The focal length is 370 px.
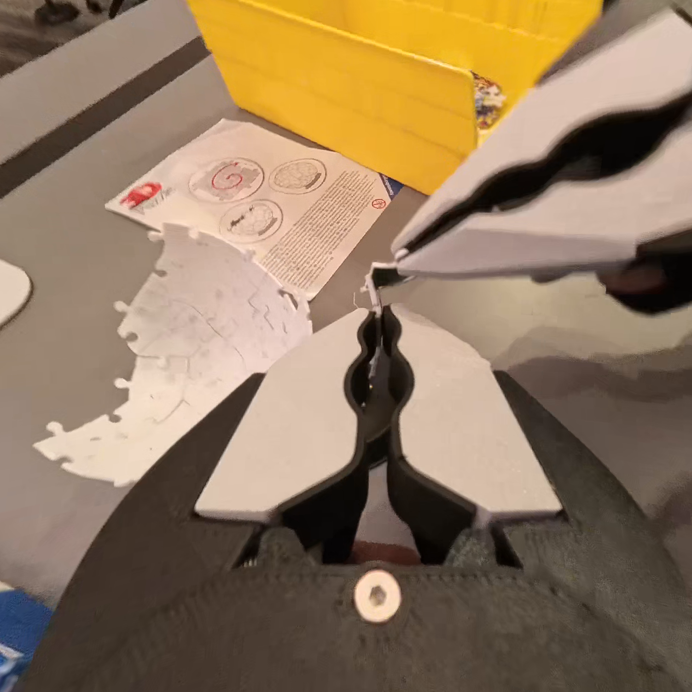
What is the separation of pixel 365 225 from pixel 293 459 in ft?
0.83

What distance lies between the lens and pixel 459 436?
0.246ft

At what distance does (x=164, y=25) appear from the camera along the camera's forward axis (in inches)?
20.15

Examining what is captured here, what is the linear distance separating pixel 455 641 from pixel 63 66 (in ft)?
2.16

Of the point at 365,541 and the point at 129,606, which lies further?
the point at 365,541

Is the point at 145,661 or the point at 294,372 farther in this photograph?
the point at 294,372

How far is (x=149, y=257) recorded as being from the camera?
298mm

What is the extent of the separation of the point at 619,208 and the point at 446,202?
0.04 metres

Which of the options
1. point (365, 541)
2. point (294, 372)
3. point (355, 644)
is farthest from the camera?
point (365, 541)

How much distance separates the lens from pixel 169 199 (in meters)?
0.33

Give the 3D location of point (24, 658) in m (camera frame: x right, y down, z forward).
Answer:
(-0.112, 0.110, 0.145)

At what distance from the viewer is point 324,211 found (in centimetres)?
30.6

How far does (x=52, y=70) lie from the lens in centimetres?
46.4

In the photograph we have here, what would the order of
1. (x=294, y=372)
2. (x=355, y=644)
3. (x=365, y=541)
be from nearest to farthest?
(x=355, y=644) → (x=294, y=372) → (x=365, y=541)

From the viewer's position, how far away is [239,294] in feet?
0.70

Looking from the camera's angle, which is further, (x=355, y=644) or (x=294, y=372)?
(x=294, y=372)

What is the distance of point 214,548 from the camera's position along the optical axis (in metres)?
0.06

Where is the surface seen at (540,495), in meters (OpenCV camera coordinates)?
(0.034, 0.026, 0.063)

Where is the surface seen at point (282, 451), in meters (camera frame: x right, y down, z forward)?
(-0.012, 0.021, 0.075)

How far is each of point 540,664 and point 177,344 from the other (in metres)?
0.22

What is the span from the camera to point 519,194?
112 millimetres

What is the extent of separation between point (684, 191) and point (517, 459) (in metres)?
0.08

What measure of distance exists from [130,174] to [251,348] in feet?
0.81
